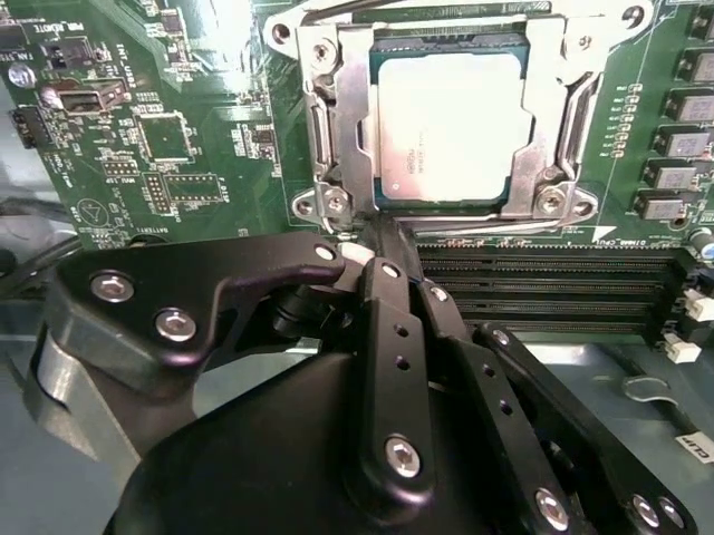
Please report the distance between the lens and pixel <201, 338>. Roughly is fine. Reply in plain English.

It's roughly 0.07 meters from the lens.

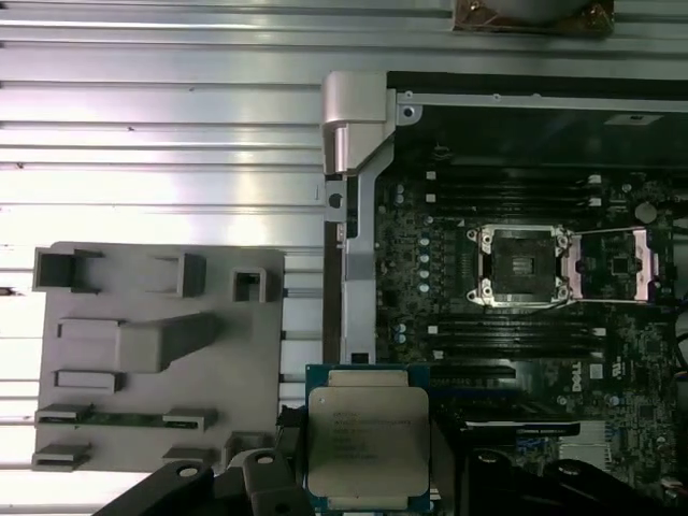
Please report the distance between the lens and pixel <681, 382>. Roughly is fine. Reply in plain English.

It's roughly 0.38 meters from the lens.

